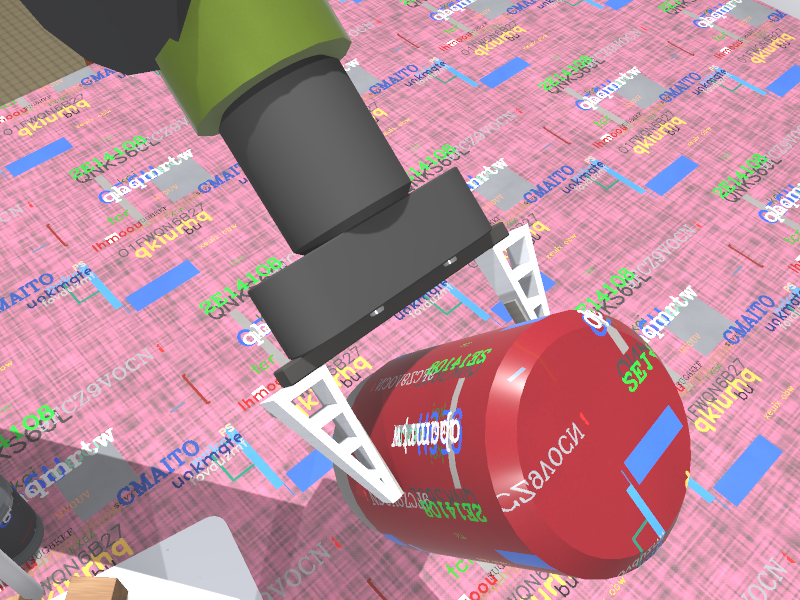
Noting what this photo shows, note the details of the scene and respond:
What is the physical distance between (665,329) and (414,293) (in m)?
0.477

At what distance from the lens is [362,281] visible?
24.3 centimetres

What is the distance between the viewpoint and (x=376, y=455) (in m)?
0.246

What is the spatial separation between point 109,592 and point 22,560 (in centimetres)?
8.4

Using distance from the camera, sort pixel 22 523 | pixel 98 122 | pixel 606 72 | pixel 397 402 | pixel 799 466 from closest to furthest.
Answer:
pixel 397 402, pixel 22 523, pixel 799 466, pixel 98 122, pixel 606 72

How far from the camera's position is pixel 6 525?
516 mm

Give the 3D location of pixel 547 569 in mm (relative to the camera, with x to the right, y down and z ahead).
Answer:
(41, 75, 218)

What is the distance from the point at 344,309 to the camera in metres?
0.238

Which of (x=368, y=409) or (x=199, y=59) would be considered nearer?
(x=199, y=59)

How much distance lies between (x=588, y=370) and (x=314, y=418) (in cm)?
8.3

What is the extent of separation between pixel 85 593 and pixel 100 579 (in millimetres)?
12

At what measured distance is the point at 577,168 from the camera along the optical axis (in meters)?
0.805

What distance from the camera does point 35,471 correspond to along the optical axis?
596 millimetres

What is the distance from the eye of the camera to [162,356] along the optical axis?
660 millimetres

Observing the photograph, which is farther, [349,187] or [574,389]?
[349,187]

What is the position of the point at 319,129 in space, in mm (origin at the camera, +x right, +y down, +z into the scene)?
(-25, -52, 238)

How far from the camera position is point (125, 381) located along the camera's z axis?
0.645 metres

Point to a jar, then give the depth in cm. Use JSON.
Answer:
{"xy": [528, 447], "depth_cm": 20.8}
